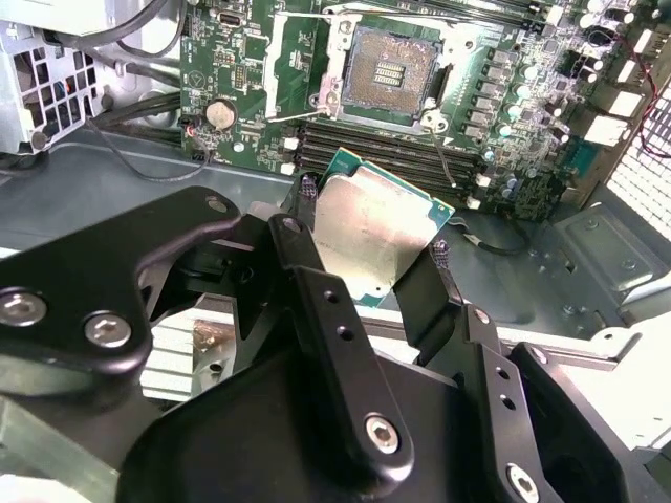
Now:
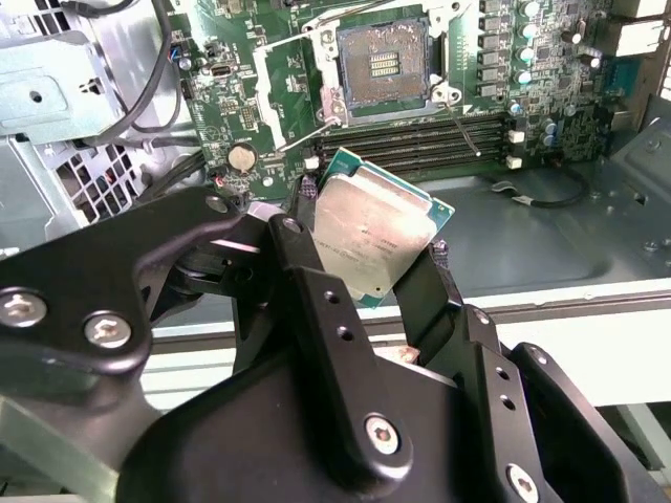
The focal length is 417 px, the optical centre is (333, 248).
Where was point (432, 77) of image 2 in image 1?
[428, 101]
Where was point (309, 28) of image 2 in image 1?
[331, 12]
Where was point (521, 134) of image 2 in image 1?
[487, 180]
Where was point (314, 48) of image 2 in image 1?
[330, 33]
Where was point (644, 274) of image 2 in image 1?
[559, 331]
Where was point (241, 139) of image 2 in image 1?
[225, 96]
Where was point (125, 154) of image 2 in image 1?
[92, 67]
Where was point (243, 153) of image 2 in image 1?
[223, 111]
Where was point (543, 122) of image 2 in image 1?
[507, 175]
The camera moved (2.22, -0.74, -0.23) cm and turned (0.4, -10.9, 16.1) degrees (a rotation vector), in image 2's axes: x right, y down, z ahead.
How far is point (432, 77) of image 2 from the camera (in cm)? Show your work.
In image 1: (428, 101)
Lens distortion: small
Corrected for the turn = (428, 101) rotated by (-0.4, 10.9, -16.1) degrees = (467, 63)
Shift in x = 467 − 432 = 35 px
Pixels from centre = 467 − 333 = 134 px
Depth = (focal length × move right − pixels from centre × move ahead) / shift = (417 × 2.22 − 134 × (-0.23)) / 35 = (925.74 − (-30.82)) / 35 = 956.56 / 35 = 27.3 cm
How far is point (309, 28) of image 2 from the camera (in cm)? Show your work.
In image 1: (331, 12)
Lens distortion: small
Corrected for the turn = (331, 12) rotated by (-0.4, 10.9, -16.1) degrees = (344, 14)
Shift in x = 344 − 309 = 35 px
Pixels from centre = 344 − 333 = 11 px
Depth = (focal length × move right − pixels from centre × move ahead) / shift = (417 × 2.22 − 11 × (-0.23)) / 35 = (925.74 − (-2.53)) / 35 = 928.27 / 35 = 26.5 cm
